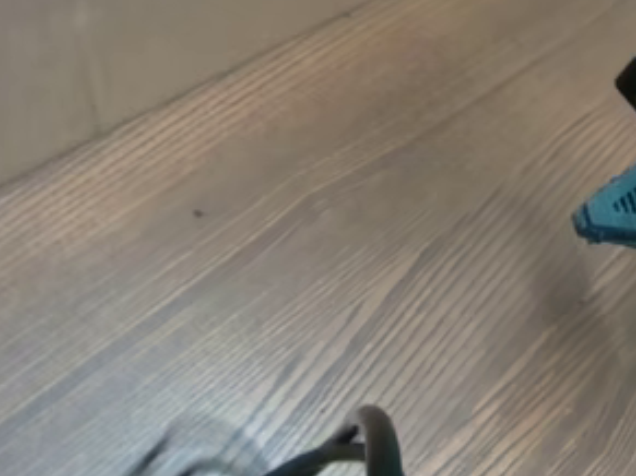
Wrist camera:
Which of point (464, 20) and point (160, 256) is at the greater distance from the camera?
Answer:
point (464, 20)
Say the depth of point (132, 263).
Answer:
~22 inches
Estimate the distance from the camera to point (97, 38).
Answer:
~22 inches
Along the viewing direction, how far away is point (525, 274)?
Answer:
~23 inches
From the camera, how far is point (46, 94)?
Answer:
~22 inches
